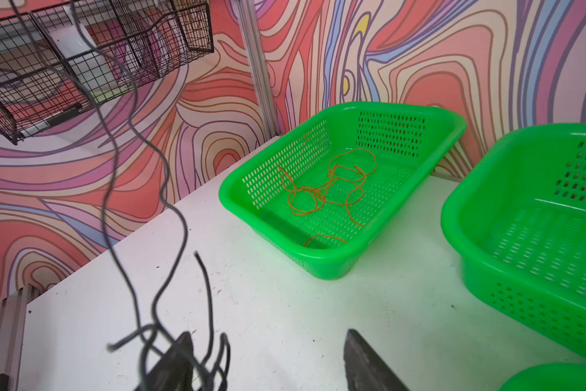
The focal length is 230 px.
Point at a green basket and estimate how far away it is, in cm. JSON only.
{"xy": [528, 213], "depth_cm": 32.5}
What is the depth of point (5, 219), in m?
0.462
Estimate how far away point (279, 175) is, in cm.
48.0
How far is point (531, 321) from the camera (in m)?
0.224
